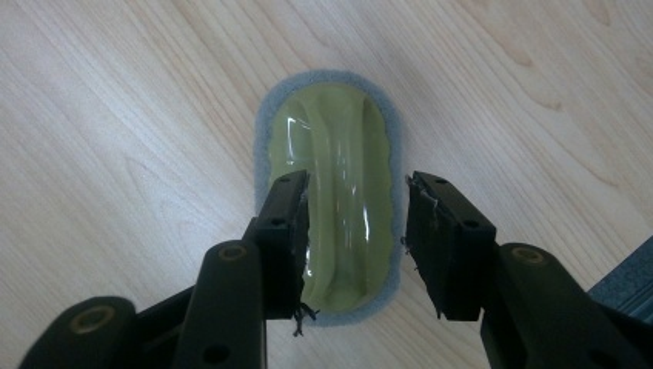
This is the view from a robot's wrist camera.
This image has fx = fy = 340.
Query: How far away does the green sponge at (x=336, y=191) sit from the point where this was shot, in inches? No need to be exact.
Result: That's 6in.
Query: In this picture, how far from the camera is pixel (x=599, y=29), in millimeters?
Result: About 211mm from the camera.
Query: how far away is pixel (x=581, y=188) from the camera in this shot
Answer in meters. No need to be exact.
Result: 0.22m, roughly.
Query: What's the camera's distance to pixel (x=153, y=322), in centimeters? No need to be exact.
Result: 6cm from the camera.
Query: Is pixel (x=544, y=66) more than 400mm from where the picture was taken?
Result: no
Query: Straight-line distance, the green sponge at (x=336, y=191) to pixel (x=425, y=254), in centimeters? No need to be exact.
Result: Around 7cm, point to point.
